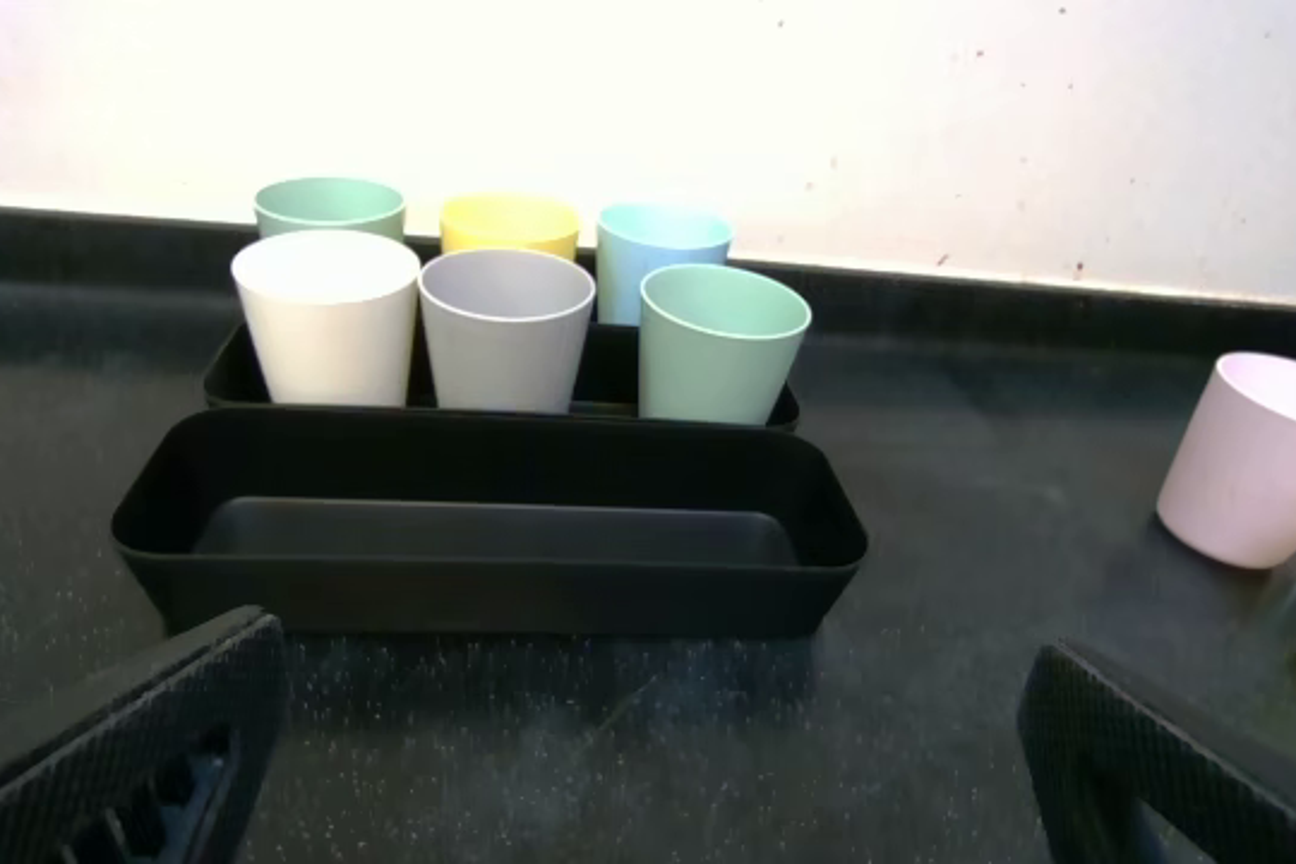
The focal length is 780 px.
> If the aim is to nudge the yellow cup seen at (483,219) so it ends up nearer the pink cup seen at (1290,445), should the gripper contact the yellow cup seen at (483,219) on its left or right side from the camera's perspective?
Left
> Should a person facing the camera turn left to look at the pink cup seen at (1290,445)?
Yes
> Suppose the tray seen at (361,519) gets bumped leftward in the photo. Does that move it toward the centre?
No
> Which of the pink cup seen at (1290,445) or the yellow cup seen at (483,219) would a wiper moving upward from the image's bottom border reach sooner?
The pink cup
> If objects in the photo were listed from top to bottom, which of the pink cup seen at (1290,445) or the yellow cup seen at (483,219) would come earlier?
The yellow cup
